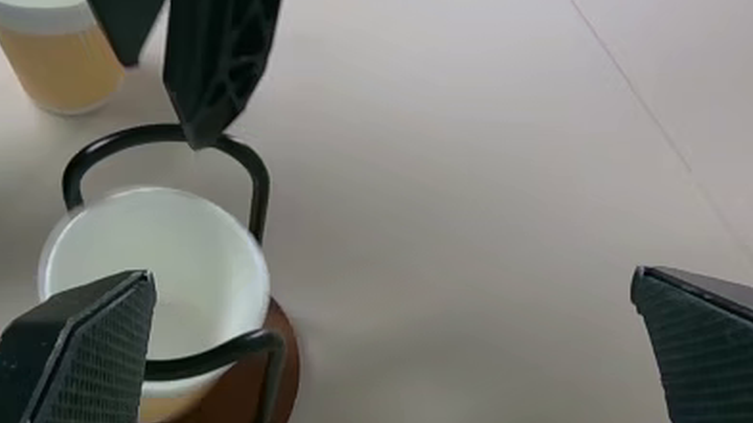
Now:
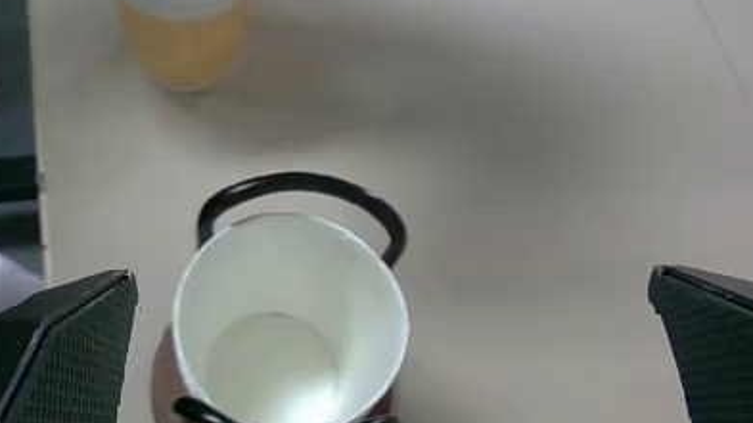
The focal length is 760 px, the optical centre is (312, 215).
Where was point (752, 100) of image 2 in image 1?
[605, 65]
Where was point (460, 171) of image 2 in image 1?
[344, 155]
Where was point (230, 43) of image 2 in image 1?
[110, 59]
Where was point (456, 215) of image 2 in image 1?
[344, 194]
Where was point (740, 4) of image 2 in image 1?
out of view
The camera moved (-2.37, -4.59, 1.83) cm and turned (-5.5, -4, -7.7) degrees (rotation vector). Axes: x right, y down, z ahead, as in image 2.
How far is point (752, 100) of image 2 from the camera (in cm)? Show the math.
In image 1: (605, 65)
Lens distortion: small
Corrected for the turn = (605, 65) rotated by (5.5, 4, 7.7) degrees = (699, 29)
Parallax in y = 29 - 100 = -71 px
Pixels from centre = 29 - 215 = -186 px
Depth = (focal length * move down - pixels from centre * move ahead) / parallax = (760 * (-4.59) - (-186) * 1.83) / (-71) = (-3488.4 - (-340.38)) / (-71) = -3148.02 / (-71) = 44.3 cm
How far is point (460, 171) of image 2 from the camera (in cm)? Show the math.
In image 1: (344, 155)
Lens distortion: small
Corrected for the turn = (344, 155) rotated by (5.5, 4, 7.7) degrees = (411, 89)
Parallax in y = 89 - 171 = -82 px
Pixels from centre = 89 - 215 = -126 px
Depth = (focal length * move down - pixels from centre * move ahead) / parallax = (760 * (-4.59) - (-126) * 1.83) / (-82) = (-3488.4 - (-230.58)) / (-82) = -3257.82 / (-82) = 39.7 cm
